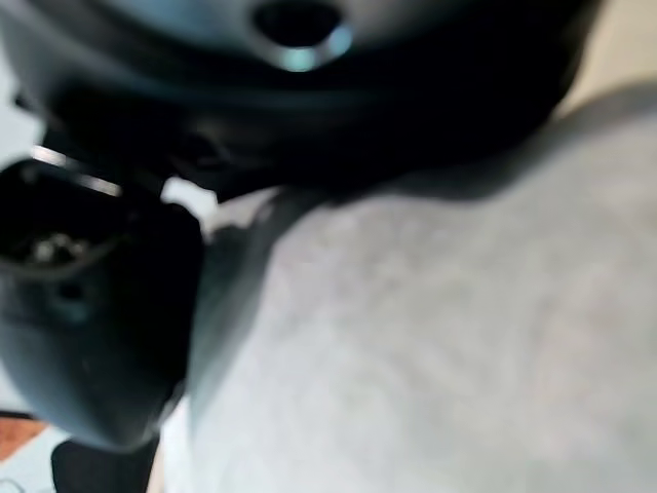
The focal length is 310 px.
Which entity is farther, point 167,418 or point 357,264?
point 167,418

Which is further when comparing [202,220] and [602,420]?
[202,220]

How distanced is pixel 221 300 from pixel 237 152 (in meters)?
0.04

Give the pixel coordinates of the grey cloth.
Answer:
(441, 339)

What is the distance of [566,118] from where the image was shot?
5.7 cm

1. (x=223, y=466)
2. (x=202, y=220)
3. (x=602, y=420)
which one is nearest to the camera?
(x=602, y=420)

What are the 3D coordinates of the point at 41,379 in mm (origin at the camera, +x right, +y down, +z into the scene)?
(-63, 27, 68)

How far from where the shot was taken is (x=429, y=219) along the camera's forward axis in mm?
65

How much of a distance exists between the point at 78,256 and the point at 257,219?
3.7 centimetres

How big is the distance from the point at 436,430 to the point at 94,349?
2.94 inches

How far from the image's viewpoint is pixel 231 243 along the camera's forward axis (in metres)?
0.08

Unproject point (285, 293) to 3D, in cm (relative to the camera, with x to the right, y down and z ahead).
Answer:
(-0.9, 0.8, 7.0)

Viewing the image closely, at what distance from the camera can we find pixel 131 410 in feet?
0.26

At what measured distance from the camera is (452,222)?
6.2cm

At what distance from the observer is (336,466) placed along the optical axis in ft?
0.16

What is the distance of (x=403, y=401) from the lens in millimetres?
56

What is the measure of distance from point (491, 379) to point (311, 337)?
0.123 ft

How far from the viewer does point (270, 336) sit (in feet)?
0.22
